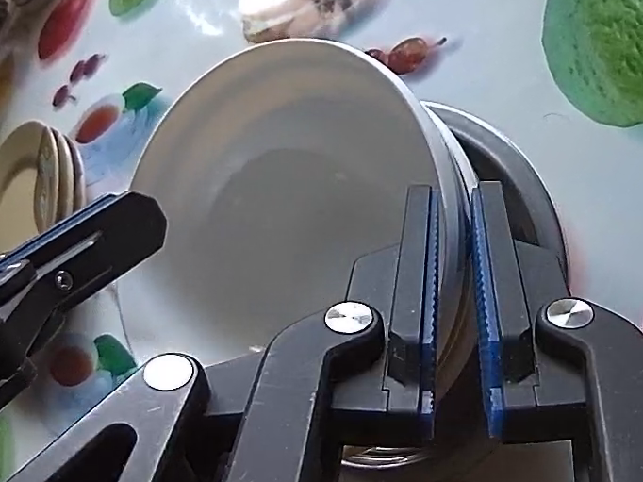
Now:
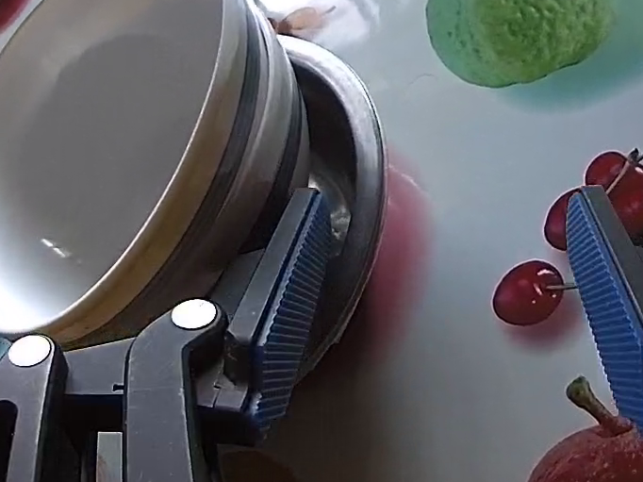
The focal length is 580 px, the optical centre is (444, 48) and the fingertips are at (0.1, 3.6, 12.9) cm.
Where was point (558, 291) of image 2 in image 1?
out of view
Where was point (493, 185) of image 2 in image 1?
[633, 222]
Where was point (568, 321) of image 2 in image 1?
out of view
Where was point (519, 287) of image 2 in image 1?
out of view
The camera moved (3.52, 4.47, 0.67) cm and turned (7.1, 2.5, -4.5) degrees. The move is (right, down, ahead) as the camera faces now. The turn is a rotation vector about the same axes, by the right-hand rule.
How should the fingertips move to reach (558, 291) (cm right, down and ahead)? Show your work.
In image 1: out of view, so can't triangulate
Estimated depth: about 13.9 cm
Right of the camera: about 3.0 cm
Down from the camera: about 6.3 cm
Offset = (right, down, depth) - fingertips = (3.0, 6.3, 13.9) - (0.1, 3.6, 12.9) = (2.9, 2.7, 1.0) cm
Would the fingertips close on that exact spot? no
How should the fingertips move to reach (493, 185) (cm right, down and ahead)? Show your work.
In image 1: (633, 222)
Lens distortion: too large to triangulate
Estimated depth: about 16.7 cm
Right of the camera = (x - centre x) * depth / focal length = (493 - 444) * 16.7 / 580 = 1.4 cm
Down from the camera = (y - centre y) * depth / focal length = (185 - 48) * 16.7 / 580 = 3.9 cm
Offset = (right, down, depth) - fingertips = (1.4, 3.9, 16.7) - (0.1, 3.6, 12.9) = (1.3, 0.3, 3.8) cm
Would the fingertips close on that exact spot? no
